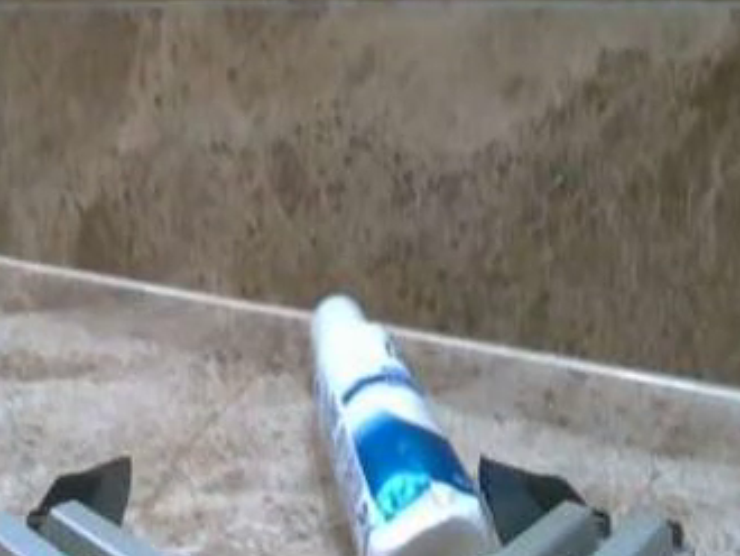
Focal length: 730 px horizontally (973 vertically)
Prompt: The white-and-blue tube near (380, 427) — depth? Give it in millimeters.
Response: Looks like 239 mm.

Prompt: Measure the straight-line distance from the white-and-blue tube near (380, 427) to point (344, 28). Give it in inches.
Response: Estimated: 6.4 in.

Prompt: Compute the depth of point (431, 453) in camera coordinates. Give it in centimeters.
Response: It's about 22.8 cm away.

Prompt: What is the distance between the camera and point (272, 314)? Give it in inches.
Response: Roughly 15.1 in from the viewpoint.

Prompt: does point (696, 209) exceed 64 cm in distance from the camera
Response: nope

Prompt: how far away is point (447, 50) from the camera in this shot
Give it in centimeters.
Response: It's 33.3 cm away.

